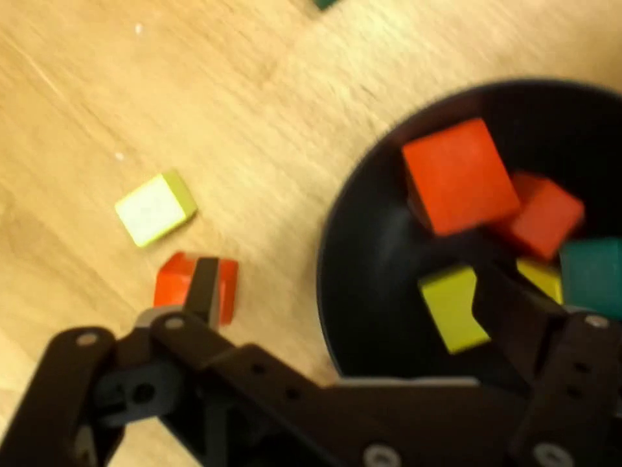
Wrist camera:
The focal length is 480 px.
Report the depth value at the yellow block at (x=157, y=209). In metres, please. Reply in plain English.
The estimated depth of the yellow block at (x=157, y=209) from the camera is 0.264 m.
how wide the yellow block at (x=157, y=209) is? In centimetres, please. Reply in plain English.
The width across the yellow block at (x=157, y=209) works out to 3.1 cm.
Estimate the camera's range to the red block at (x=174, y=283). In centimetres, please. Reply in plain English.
Seen from the camera, the red block at (x=174, y=283) lies at a depth of 26.1 cm.
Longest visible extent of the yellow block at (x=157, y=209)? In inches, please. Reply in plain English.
The longest measurement of the yellow block at (x=157, y=209) is around 1.7 in.
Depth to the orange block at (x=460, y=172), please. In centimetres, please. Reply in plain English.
From the viewpoint of this photo, the orange block at (x=460, y=172) is 22.5 cm away.
